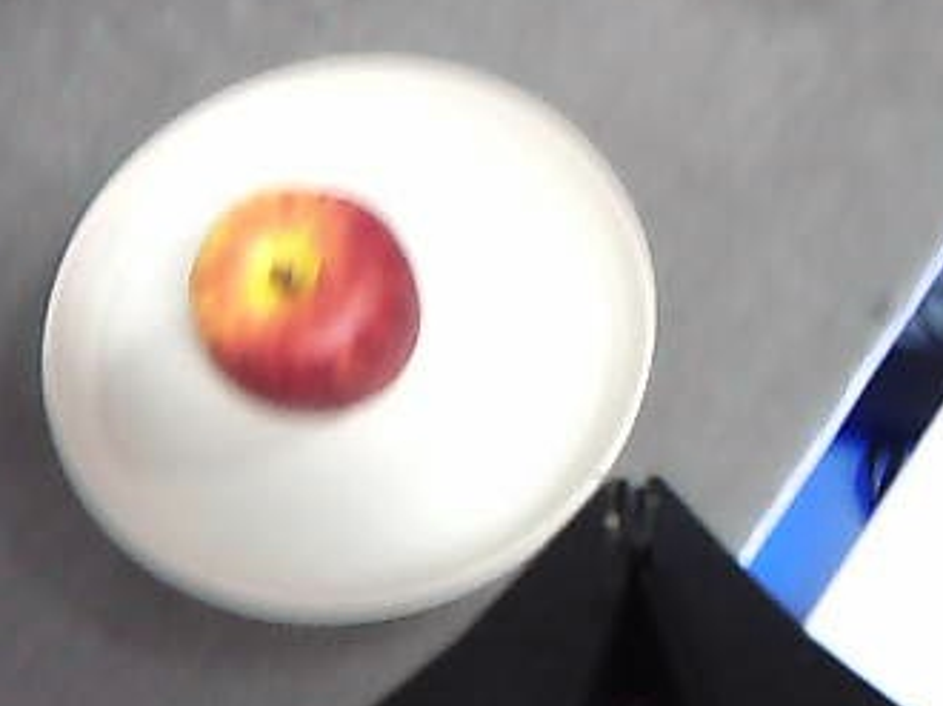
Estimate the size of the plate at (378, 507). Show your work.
Physical span ≈ 20.1 cm
Edges: (44, 340), (652, 340)
Span in the image = 652 − 44 = 608 px
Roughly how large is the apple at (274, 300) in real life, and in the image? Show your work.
Physical span ≈ 7.1 cm
Edges: (190, 300), (418, 300)
Span in the image = 418 − 190 = 228 px
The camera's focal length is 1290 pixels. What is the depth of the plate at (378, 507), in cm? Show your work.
Distance from the camera = focal length × physical span ÷ span in the image = 1290 × 20.1 ÷ 608 = 42.6 cm
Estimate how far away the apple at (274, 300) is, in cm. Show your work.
Distance from the camera = focal length × physical span ÷ span in the image = 1290 × 7.1 ÷ 228 = 40.2 cm
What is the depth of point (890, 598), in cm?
43.5
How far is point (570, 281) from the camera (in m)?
0.469
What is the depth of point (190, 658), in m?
0.404
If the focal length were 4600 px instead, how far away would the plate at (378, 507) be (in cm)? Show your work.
Distance from the camera = focal length × physical span ÷ span in the image = 4600 × 20.1 ÷ 608 = 152.1 cm
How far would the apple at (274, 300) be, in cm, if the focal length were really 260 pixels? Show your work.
Distance from the camera = focal length × physical span ÷ span in the image = 260 × 7.1 ÷ 228 = 8.1 cm
